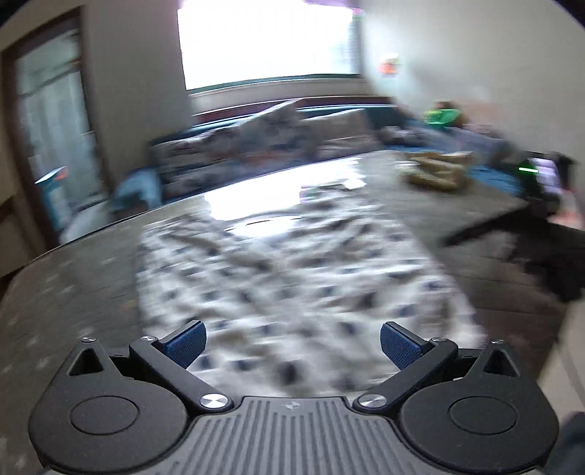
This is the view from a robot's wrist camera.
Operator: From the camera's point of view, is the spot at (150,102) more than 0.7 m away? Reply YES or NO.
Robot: YES
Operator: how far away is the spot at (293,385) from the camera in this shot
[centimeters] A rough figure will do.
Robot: 21 cm
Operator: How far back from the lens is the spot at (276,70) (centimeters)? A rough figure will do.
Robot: 237 cm
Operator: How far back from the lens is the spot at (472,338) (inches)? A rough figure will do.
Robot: 9 in
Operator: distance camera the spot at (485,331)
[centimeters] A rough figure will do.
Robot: 23 cm
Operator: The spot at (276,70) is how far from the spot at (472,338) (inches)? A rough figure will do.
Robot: 117 in
